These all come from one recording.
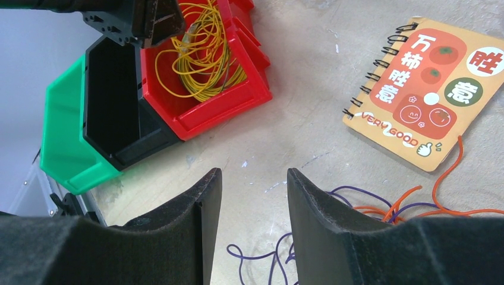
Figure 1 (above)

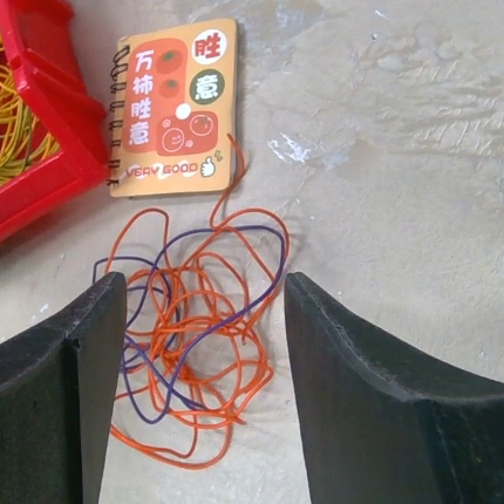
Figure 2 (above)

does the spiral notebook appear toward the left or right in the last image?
left
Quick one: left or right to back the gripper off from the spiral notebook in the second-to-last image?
left
